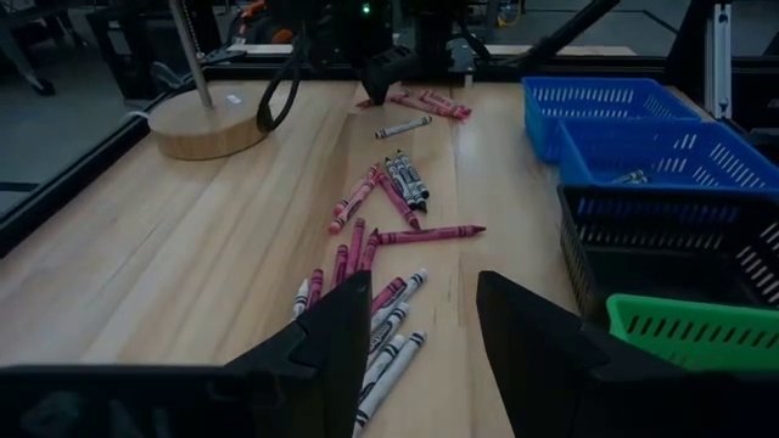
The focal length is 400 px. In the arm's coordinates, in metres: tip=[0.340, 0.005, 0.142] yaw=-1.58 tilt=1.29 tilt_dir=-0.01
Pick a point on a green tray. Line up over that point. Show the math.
Green tray: pixel (707, 336)
Going straight down, the gripper lands: below the picture
Gap right in the picture ≈ 0.164 m
Gap up in the picture ≈ 0.063 m
Picture right, in the arm's axes = (cos(yaw), sin(yaw)) = (cos(-1.58), sin(-1.58)) = (-0.009, -1.000)
Picture up, in the arm's axes = (-sin(yaw), cos(yaw)) = (1.000, -0.009)
Move = gap right × picture right + gap up × picture up = 0.164 × (-0.009, -1.000) + 0.063 × (1.000, -0.009) = (0.062, -0.165) m
Target = tip + move = (0.340, 0.005) + (0.062, -0.165) = (0.402, -0.160) m
Distance to move = √(0.062² + (-0.165)²) = 0.176 m
Already lined up (within 0.02 m)? 0.176 ≥ 0.02, so no
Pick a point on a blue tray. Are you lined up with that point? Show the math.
Blue tray: pixel (561, 97)
Going straight down, the gripper lands: below the picture
Gap right in the picture ≈ 0.192 m
Gap up in the picture ≈ 0.395 m
Picture right, in the arm's axes = (cos(yaw), sin(yaw)) = (cos(-1.58), sin(-1.58)) = (-0.009, -1.000)
Picture up, in the arm's axes = (-sin(yaw), cos(yaw)) = (1.000, -0.009)
Move = gap right × picture right + gap up × picture up = 0.192 × (-0.009, -1.000) + 0.395 × (1.000, -0.009) = (0.393, -0.196) m
Target = tip + move = (0.340, 0.005) + (0.393, -0.196) = (0.733, -0.191) m
Distance to move = √(0.393² + (-0.196)²) = 0.439 m
Lined up (within 0.02 m)? 0.439 ≥ 0.02, so no
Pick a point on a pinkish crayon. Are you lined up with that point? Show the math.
Pinkish crayon: pixel (398, 202)
Going straight down, the gripper lands: below the picture
Gap right in the picture ≈ -0.007 m
Gap up in the picture ≈ 0.234 m
Picture right, in the arm's axes = (cos(yaw), sin(yaw)) = (cos(-1.58), sin(-1.58)) = (-0.009, -1.000)
Picture up, in the arm's axes = (-sin(yaw), cos(yaw)) = (1.000, -0.009)
Move = gap right × picture right + gap up × picture up = -0.007 × (-0.009, -1.000) + 0.234 × (1.000, -0.009) = (0.234, 0.005) m
Target = tip + move = (0.340, 0.005) + (0.234, 0.005) = (0.574, 0.010) m
Distance to move = √(0.234² + 0.005²) = 0.234 m
Lined up (within 0.02 m)? 0.234 ≥ 0.02, so no
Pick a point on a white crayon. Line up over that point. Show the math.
White crayon: pixel (391, 376)
Going straight down, the gripper lands: below the picture
Gap right in the picture ≈ -0.014 m
Gap up in the picture ≈ 0.061 m
Picture right, in the arm's axes = (cos(yaw), sin(yaw)) = (cos(-1.58), sin(-1.58)) = (-0.009, -1.000)
Picture up, in the arm's axes = (-sin(yaw), cos(yaw)) = (1.000, -0.009)
Move = gap right × picture right + gap up × picture up = -0.014 × (-0.009, -1.000) + 0.061 × (1.000, -0.009) = (0.061, 0.013) m
Target = tip + move = (0.340, 0.005) + (0.061, 0.013) = (0.401, 0.018) m
Distance to move = √(0.061² + 0.013²) = 0.062 m
Already lined up (within 0.02 m)? 0.062 ≥ 0.02, so no
